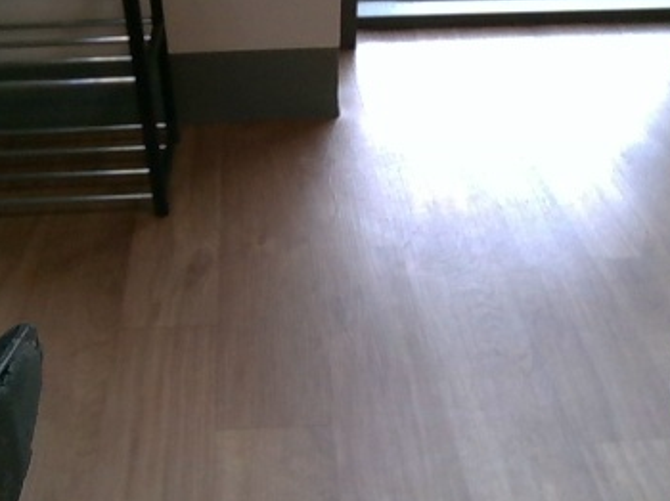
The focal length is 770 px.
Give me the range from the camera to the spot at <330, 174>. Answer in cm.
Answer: Close to 104.5 cm.
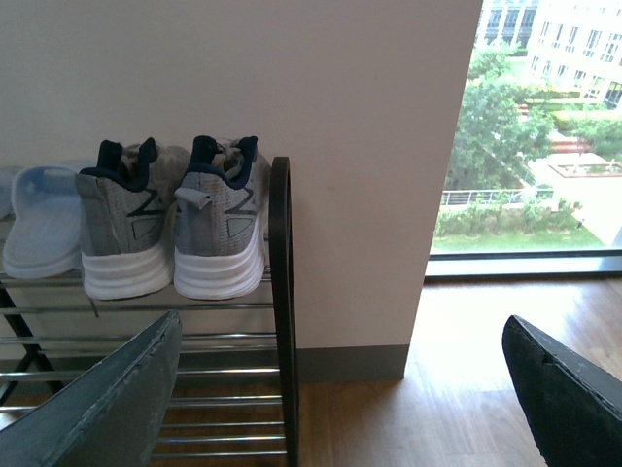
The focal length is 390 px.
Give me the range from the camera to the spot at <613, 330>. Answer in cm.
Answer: Close to 103.4 cm.
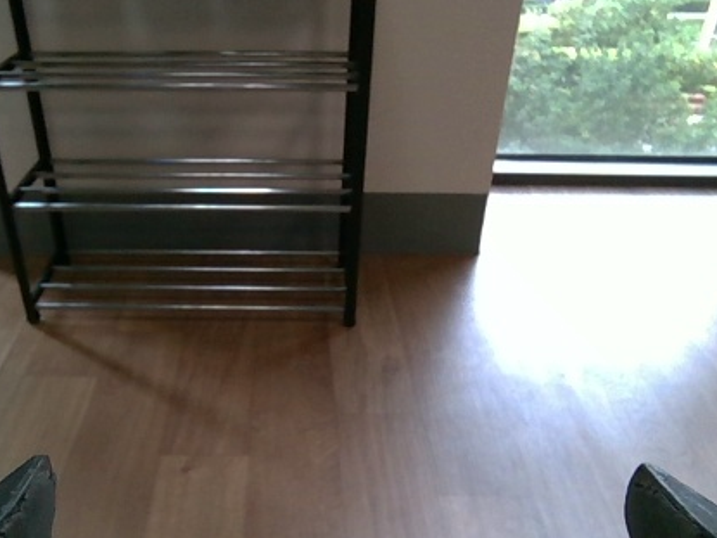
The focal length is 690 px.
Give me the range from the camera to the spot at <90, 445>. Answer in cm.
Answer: Close to 78.5 cm.
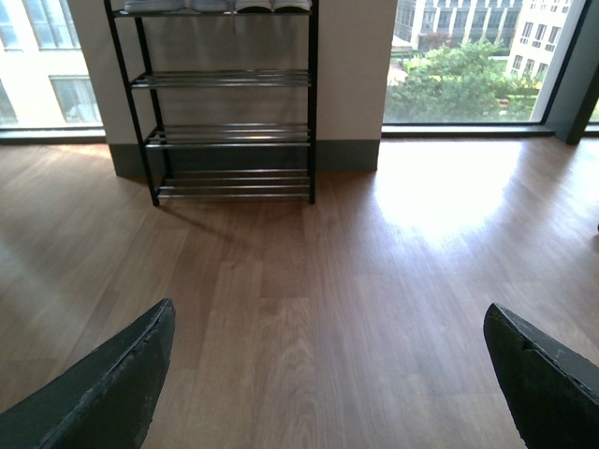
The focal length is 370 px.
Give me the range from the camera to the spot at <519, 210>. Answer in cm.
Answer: Close to 114.5 cm.
